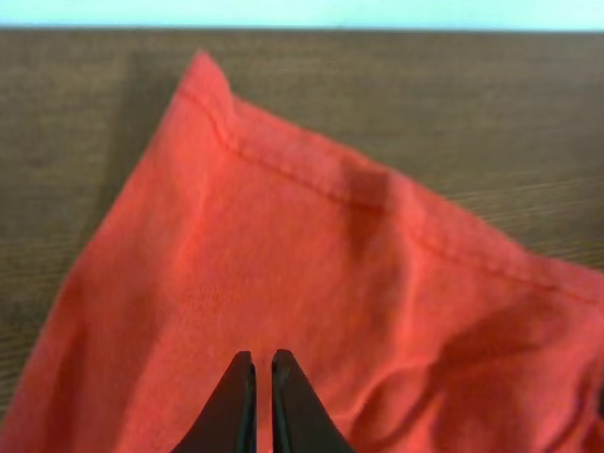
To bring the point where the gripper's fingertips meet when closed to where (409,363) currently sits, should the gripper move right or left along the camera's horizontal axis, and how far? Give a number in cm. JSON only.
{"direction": "right", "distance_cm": 4.4}

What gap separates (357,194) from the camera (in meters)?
0.157

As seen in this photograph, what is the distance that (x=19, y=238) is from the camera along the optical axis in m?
0.122

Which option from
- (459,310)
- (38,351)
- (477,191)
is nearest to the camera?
(38,351)

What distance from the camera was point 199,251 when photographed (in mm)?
134

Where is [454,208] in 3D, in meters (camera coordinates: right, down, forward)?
(0.060, -0.007, 0.166)

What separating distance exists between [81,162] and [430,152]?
5.41 inches

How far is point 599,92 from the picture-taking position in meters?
0.221

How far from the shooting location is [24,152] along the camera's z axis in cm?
13.1

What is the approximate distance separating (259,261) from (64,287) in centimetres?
6.1

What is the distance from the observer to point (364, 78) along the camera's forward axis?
182mm

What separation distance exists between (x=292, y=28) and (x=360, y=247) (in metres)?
0.104

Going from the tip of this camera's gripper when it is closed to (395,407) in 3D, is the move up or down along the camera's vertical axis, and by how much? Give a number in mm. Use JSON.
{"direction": "down", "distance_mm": 22}

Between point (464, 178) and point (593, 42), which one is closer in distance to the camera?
point (464, 178)

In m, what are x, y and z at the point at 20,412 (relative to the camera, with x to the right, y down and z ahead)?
(-0.076, 0.051, 0.104)

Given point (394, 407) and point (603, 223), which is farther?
point (603, 223)

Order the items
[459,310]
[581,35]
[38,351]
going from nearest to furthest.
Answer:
[38,351] < [459,310] < [581,35]

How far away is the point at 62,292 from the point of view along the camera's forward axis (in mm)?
117

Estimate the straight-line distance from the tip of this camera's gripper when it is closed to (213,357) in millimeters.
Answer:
35

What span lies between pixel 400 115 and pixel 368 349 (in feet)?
0.332

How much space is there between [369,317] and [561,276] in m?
0.080

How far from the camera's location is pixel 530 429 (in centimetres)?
12.9

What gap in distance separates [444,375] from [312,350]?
0.046 meters

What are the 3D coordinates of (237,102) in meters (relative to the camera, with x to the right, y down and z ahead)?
(-0.026, -0.049, 0.160)

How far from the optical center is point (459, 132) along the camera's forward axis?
186 millimetres

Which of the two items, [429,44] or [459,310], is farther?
[429,44]

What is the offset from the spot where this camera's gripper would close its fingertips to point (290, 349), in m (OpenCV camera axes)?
(0.005, 0.005, 0.035)
